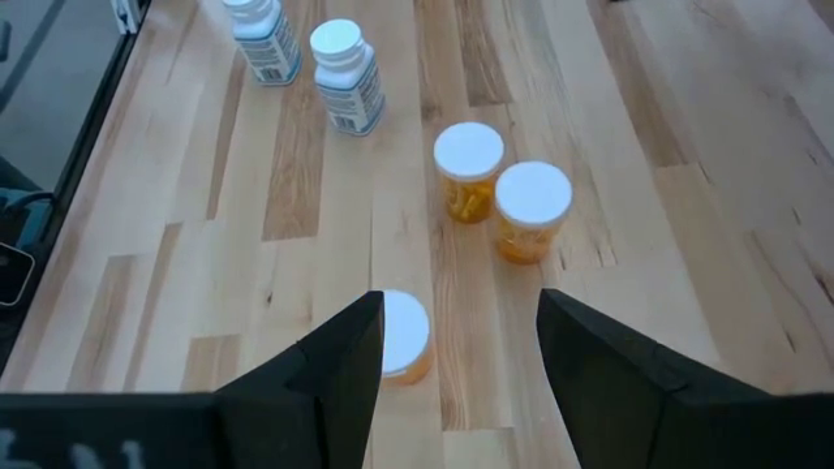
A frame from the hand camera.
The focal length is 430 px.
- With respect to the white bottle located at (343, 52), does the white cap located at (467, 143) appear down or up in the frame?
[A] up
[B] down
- [B]
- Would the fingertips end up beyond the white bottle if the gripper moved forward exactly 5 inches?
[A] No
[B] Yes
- [A]
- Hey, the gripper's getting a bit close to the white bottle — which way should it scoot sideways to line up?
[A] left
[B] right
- [A]
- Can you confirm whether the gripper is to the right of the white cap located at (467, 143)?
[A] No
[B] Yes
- [A]
